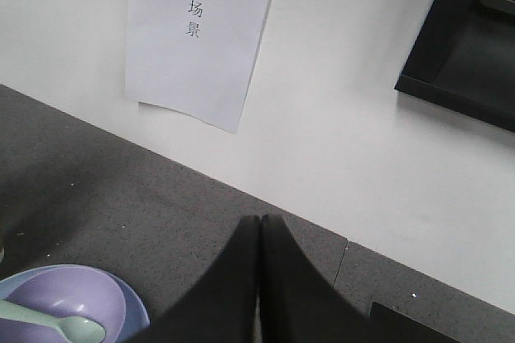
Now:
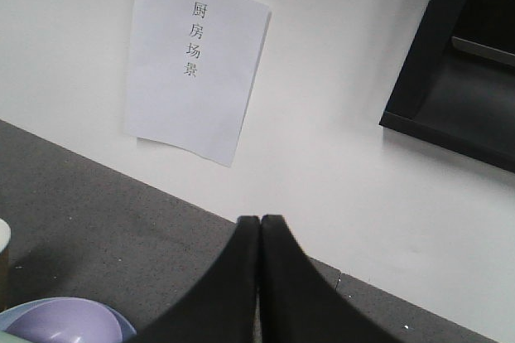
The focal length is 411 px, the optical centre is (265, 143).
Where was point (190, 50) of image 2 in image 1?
[193, 9]
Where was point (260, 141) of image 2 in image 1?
[266, 106]
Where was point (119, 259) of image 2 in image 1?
[123, 226]
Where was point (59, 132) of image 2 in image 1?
[58, 97]
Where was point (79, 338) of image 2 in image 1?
[83, 306]
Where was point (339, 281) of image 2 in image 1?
[345, 249]
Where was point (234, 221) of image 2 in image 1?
[240, 188]
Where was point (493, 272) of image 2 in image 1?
[505, 243]
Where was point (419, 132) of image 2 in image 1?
[437, 97]
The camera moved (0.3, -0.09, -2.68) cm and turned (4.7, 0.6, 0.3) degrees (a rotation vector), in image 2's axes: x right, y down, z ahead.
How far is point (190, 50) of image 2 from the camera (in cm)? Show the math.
Match in image 1: (193, 9)
Lens distortion: small
Corrected for the turn = (193, 9) rotated by (-4.7, -0.6, -0.3) degrees = (190, 46)
Shift in y = 46 - 50 = -4 px, too small to triangulate
Depth by eye ≈ 64.5 cm
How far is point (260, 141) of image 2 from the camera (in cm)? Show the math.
Match in image 1: (266, 106)
Lens distortion: small
Corrected for the turn = (266, 106) rotated by (-4.7, -0.6, -0.3) degrees = (262, 140)
Shift in x = 262 - 260 = 2 px, too small to triangulate
Depth by eye ≈ 67.5 cm
